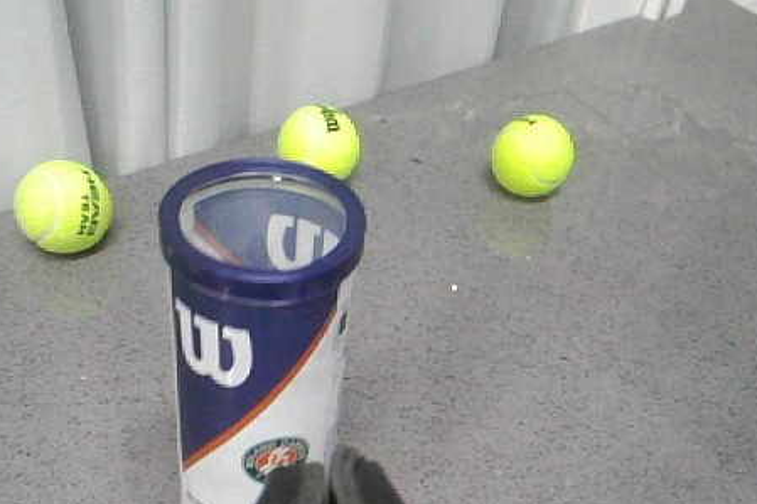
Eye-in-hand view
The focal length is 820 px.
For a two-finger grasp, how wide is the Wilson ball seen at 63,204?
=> 7 centimetres
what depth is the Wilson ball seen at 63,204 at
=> 57 centimetres
